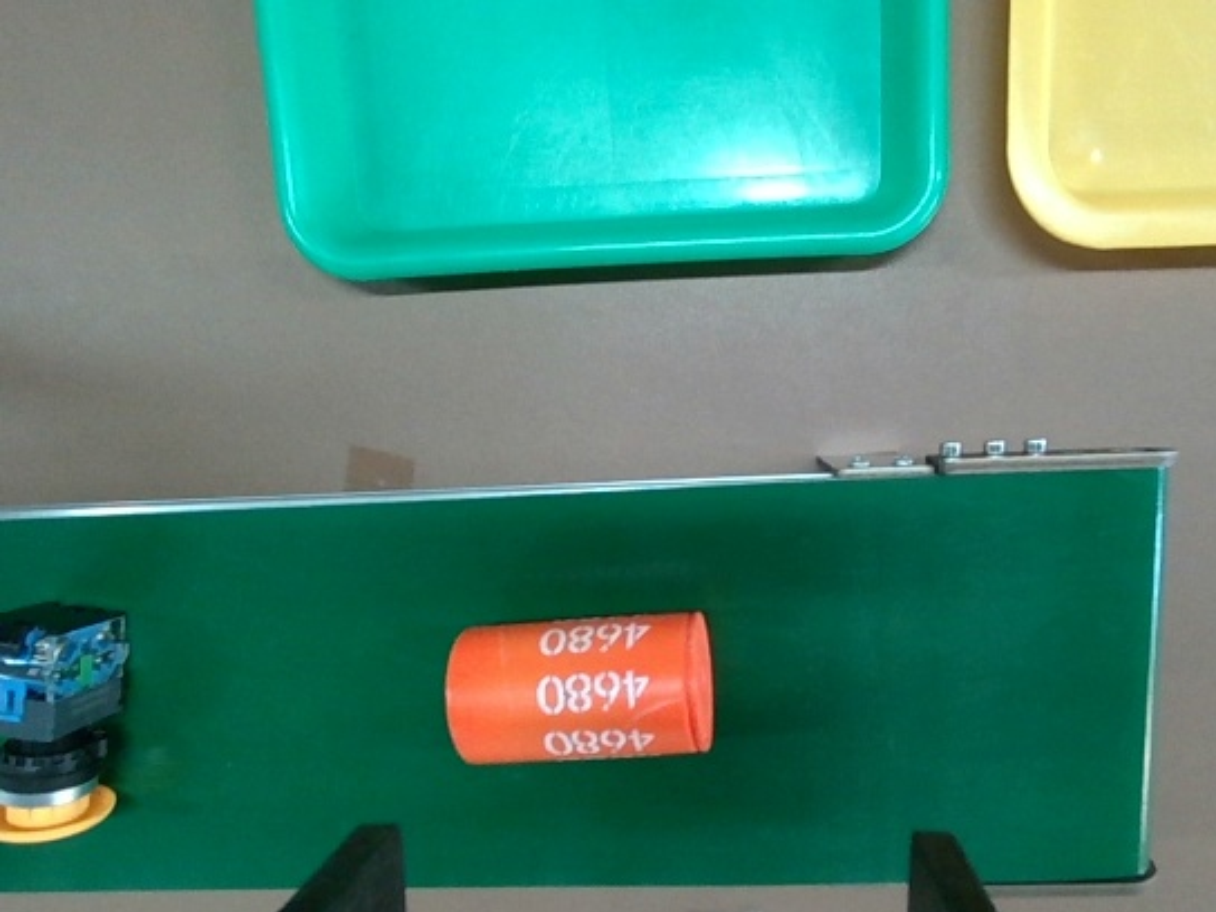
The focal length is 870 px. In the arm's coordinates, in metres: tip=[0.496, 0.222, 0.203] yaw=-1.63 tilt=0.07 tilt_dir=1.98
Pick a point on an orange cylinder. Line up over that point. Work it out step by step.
Orange cylinder: pixel (582, 689)
Where the gripper would land: (699, 706)
Error right in the image ≈ -0.034 m
Error up in the image ≈ 0.004 m
Image right, in the arm's axes = (cos(yaw), sin(yaw)) = (cos(-1.63), sin(-1.63)) = (-0.059, -0.998)
Image up, in the arm's axes = (-sin(yaw), cos(yaw)) = (0.998, -0.059)
Move = error right × image right + error up × image up = -0.034 × (-0.059, -0.998) + 0.004 × (0.998, -0.059) = (0.006, 0.034) m
New position = tip + move = (0.496, 0.222) + (0.006, 0.034) = (0.502, 0.256) m
Distance to move = √(0.006² + 0.034²) = 0.035 m
Lined up before moving (within 0.02 m)? 0.035 ≥ 0.02, so no
